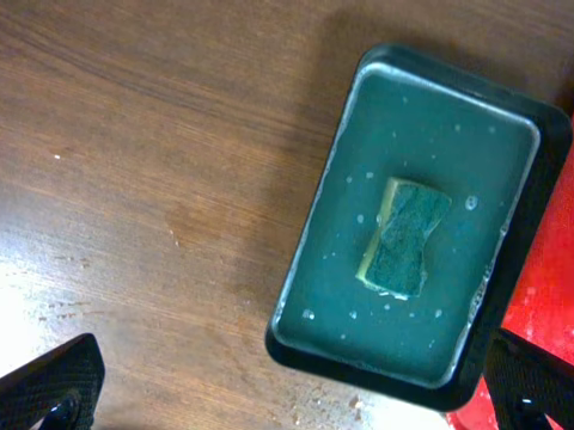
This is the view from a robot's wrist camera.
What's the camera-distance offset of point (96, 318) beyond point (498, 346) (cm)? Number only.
25.5

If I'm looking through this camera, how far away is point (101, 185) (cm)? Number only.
33.5

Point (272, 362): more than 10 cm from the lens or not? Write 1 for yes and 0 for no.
1

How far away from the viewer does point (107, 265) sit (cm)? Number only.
34.1

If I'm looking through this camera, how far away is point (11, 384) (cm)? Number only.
7.0

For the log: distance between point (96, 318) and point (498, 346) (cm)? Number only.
34.1

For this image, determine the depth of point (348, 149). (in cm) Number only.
33.6

